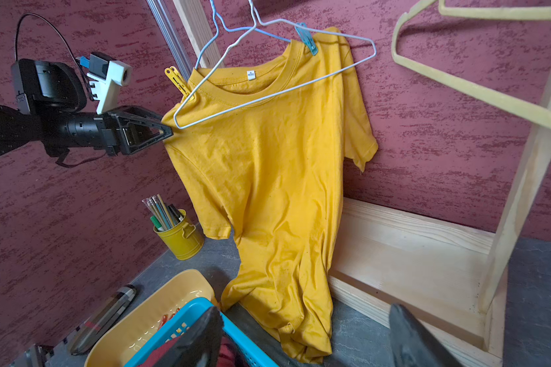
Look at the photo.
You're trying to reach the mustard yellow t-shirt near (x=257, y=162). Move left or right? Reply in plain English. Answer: To center on the mustard yellow t-shirt near (x=257, y=162), the arm must translate left.
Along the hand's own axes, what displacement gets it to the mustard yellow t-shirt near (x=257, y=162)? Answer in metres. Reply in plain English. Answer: The fingertips will meet the mustard yellow t-shirt near (x=257, y=162) after a gripper-frame move of 0.105 metres left, 0.075 metres down and 0.407 metres forward.
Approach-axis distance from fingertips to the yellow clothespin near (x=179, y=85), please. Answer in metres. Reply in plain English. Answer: For the fingertips to be even with the yellow clothespin near (x=179, y=85), the arm must advance 0.361 metres.
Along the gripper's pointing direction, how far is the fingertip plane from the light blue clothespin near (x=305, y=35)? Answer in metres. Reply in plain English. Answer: For the fingertips to be even with the light blue clothespin near (x=305, y=35), the arm must advance 0.424 metres.
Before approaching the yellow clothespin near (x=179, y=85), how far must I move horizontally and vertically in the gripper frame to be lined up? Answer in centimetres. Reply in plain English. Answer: The in-plane displacement from the gripper axis to the yellow clothespin near (x=179, y=85) amounts to 21.8 centimetres left and 7.2 centimetres up.
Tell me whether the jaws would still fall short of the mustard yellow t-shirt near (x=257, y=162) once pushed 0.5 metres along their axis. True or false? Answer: False
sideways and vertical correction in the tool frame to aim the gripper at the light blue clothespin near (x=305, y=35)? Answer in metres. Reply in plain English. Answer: Aligning the claw with the light blue clothespin near (x=305, y=35) in the end effector's frame takes 0.001 metres right and 0.149 metres up.
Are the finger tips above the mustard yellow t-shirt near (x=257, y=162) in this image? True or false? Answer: False.
